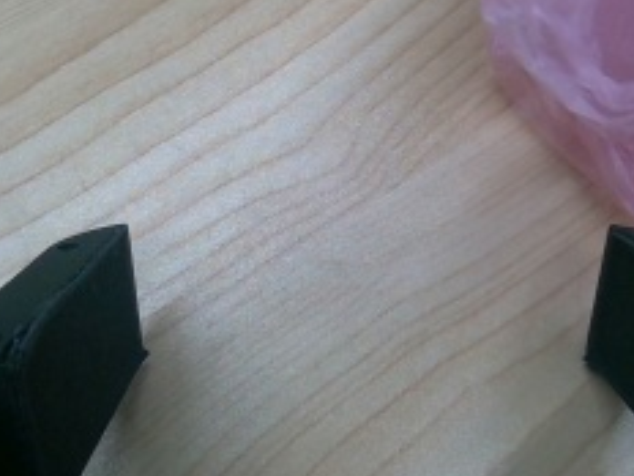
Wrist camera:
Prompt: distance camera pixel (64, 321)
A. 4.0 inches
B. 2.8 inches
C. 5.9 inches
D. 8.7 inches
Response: B

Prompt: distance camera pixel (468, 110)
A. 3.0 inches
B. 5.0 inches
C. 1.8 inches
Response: B

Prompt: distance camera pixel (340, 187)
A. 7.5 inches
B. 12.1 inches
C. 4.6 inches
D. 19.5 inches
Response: C

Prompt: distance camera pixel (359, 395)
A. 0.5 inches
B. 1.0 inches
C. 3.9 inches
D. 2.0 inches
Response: C

